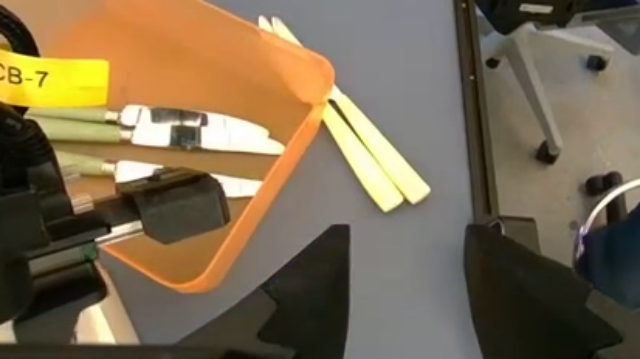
What's the camera's distance to the orange tray at <248, 44> (centimeters)?

38.4 centimetres

How much distance separates the camera from pixel <45, 34> (centimeters)?

42.7 centimetres

Estimate depth: pixel <132, 126>. [centimeters]

40.2 centimetres

Does pixel <50, 31> sit beyond the 19 centimetres mark from the camera? True or false?

True

Q: distance between the orange tray at <248, 44> and pixel <468, 181> (centimeters)?

20.5 centimetres

Which has the larger distance to the camera, pixel <468, 181> or pixel <547, 195>?

Pixel <547, 195>

How far is pixel <45, 34> away from pixel <380, 203> (centimeters)?

31.0 centimetres

